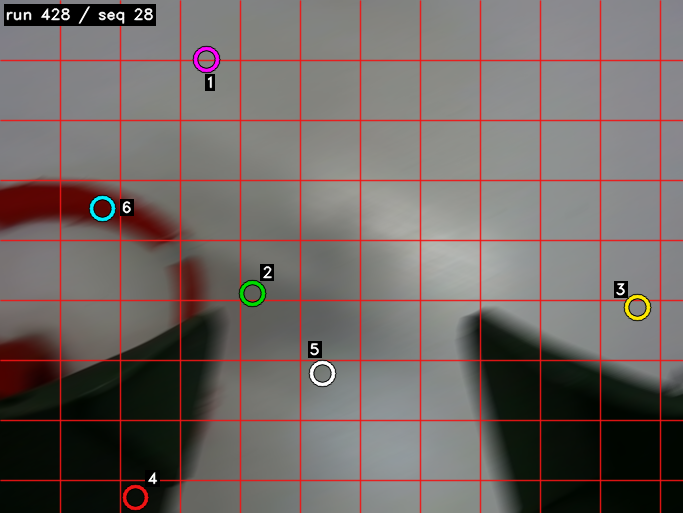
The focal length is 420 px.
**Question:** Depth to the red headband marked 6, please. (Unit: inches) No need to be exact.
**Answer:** It's roughly 11 inches from the lens.

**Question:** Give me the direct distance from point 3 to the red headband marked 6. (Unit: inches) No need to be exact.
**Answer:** It's about 14 inches.

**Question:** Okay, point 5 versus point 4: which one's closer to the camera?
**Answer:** Should be point 4.

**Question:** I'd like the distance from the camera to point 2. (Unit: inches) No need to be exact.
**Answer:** Looks like 11 inches.

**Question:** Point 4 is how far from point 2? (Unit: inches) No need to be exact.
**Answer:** Close to 8 inches.

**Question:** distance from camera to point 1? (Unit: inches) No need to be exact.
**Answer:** 11 inches from the camera.

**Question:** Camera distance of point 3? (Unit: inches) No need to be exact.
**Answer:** Somewhere near 11 inches.

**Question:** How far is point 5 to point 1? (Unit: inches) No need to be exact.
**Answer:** 9 inches

